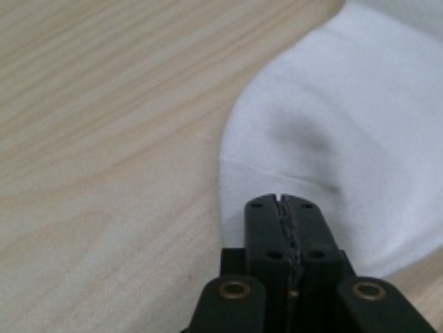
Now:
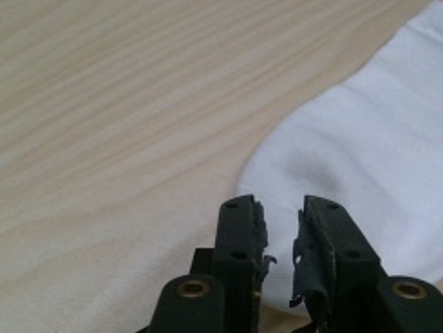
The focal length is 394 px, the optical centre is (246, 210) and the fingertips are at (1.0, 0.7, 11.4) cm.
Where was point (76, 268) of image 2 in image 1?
[50, 245]
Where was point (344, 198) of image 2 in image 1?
[336, 160]
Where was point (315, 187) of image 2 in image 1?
[303, 149]
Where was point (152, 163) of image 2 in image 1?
[129, 131]
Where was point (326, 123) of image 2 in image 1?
[309, 74]
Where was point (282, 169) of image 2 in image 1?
[266, 132]
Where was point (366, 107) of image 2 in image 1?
[351, 51]
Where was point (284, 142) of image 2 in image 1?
[265, 100]
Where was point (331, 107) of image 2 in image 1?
[313, 55]
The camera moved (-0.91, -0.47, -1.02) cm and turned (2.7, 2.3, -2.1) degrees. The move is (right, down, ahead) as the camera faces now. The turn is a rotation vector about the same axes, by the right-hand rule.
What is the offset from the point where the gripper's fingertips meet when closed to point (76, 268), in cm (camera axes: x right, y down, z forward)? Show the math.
Match in image 1: (50, 245)
Lens distortion: small
With the camera's turn undone = (50, 245) rotated by (-2.7, -2.3, 2.1) degrees = (27, 257)
Parallax in x = 27 - 76 = -49 px
Pixels from centre = 27 - 246 = -219 px
Depth = (focal length * move right - pixels from centre * move ahead) / parallax = (394 * (-0.91) - (-219) * (-1.02)) / (-49) = (-358.54 - 223.38) / (-49) = -581.92 / (-49) = 11.9 cm
Right of the camera = (x - centre x) * depth / focal length = (76 - 246) * 11.9 / 394 = -5.1 cm
Down from the camera = (y - centre y) * depth / focal length = (268 - 210) * 11.9 / 394 = 1.8 cm
Offset = (right, down, depth) - fingertips = (-5.1, 1.8, 11.9) - (1.0, 0.7, 11.4) = (-6.1, 1.1, 0.5) cm
Between the fingers? no
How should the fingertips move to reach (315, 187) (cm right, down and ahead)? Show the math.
Match in image 1: (303, 149)
Lens distortion: small
With the camera's turn undone = (303, 149) rotated by (-2.7, -2.3, 2.1) degrees = (288, 170)
Parallax in x = 288 - 315 = -27 px
Pixels from centre = 288 - 246 = 42 px
Depth = (focal length * move right - pixels from centre * move ahead) / parallax = (394 * (-0.91) - 42 * (-1.02)) / (-27) = (-358.54 - (-42.84)) / (-27) = -315.7 / (-27) = 11.7 cm
Right of the camera = (x - centre x) * depth / focal length = (315 - 246) * 11.7 / 394 = 2.0 cm
Down from the camera = (y - centre y) * depth / focal length = (187 - 210) * 11.7 / 394 = -0.7 cm
Offset = (right, down, depth) - fingertips = (2.0, -0.7, 11.7) - (1.0, 0.7, 11.4) = (1.0, -1.4, 0.3) cm
Between the fingers? maybe
